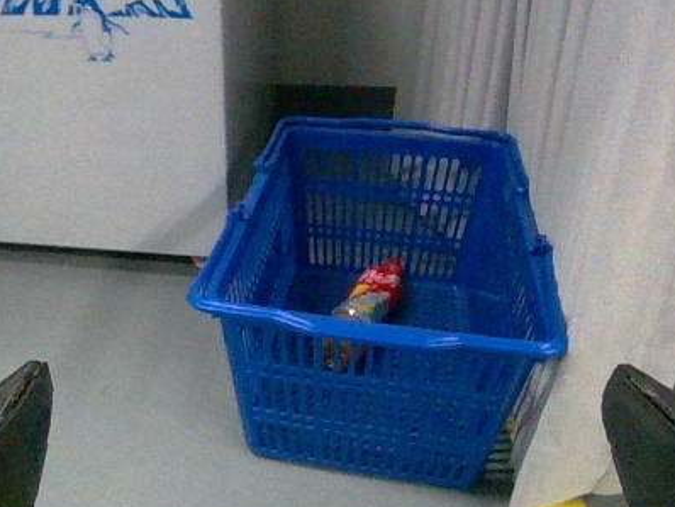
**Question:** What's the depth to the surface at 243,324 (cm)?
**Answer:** That's 62.8 centimetres.

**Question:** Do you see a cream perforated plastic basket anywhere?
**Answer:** no

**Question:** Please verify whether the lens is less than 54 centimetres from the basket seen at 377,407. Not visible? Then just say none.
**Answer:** no

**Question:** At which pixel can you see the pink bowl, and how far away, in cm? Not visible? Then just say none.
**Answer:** none

